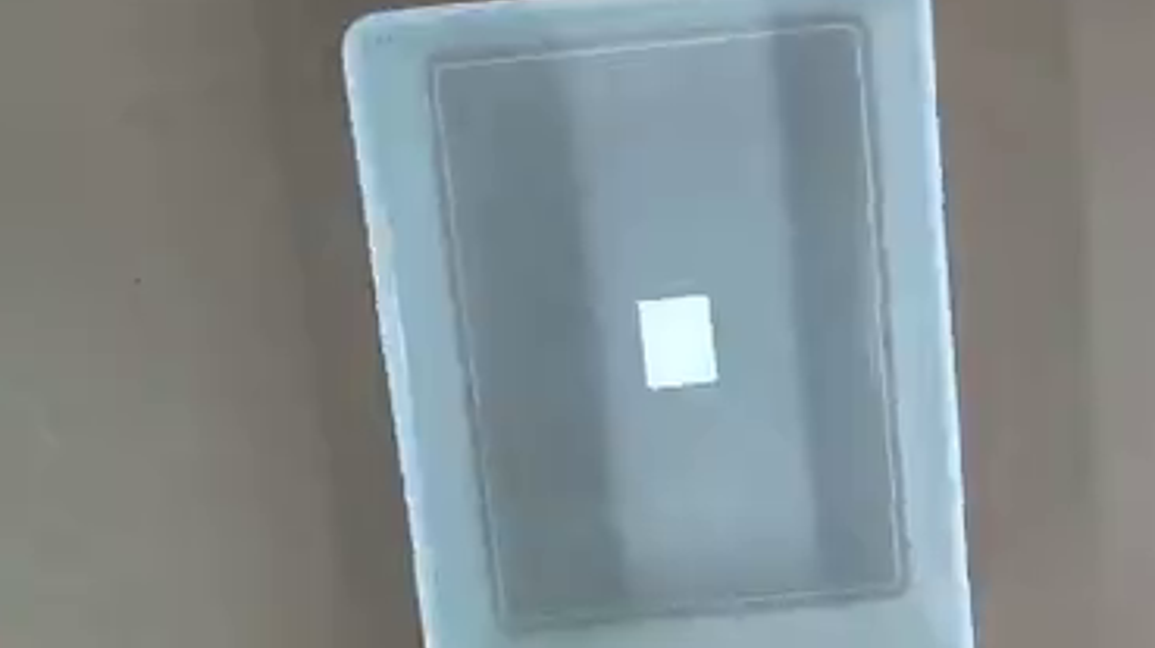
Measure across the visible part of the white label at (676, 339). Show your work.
Physical span ≈ 4.6 cm
Edge pixels: (672, 297), (682, 387)
Span in the image = √((682 − 672)² + (387 − 297)²) = 91 px
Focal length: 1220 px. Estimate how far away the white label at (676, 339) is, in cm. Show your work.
Distance from the camera = focal length × physical span ÷ span in the image = 1220 × 4.6 ÷ 91 = 61.7 cm
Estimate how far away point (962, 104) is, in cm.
59.4
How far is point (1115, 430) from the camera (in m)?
0.617
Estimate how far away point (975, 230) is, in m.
0.603
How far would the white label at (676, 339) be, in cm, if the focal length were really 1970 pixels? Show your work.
Distance from the camera = focal length × physical span ÷ span in the image = 1970 × 4.6 ÷ 91 = 99.6 cm
